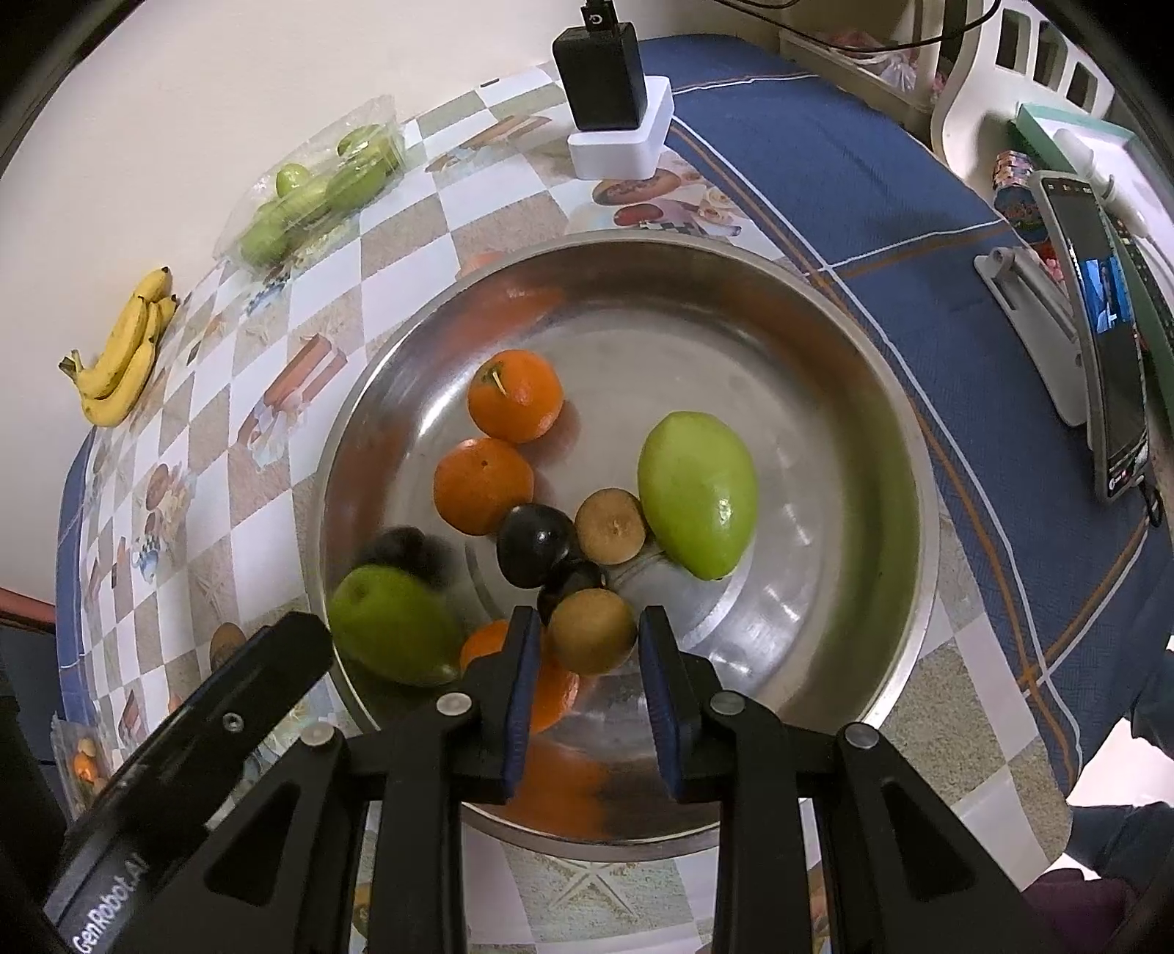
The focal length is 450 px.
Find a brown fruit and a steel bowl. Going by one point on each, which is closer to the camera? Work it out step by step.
Brown fruit: pixel (609, 525), depth ≈ 14.6 cm
Steel bowl: pixel (650, 326), depth ≈ 18.2 cm
Depths: 14.6 < 18.2
Closer to the camera: brown fruit
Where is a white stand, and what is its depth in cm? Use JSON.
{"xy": [617, 153], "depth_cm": 20.1}
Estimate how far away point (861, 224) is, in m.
0.178
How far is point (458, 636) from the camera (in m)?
0.151
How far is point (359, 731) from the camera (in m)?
0.170
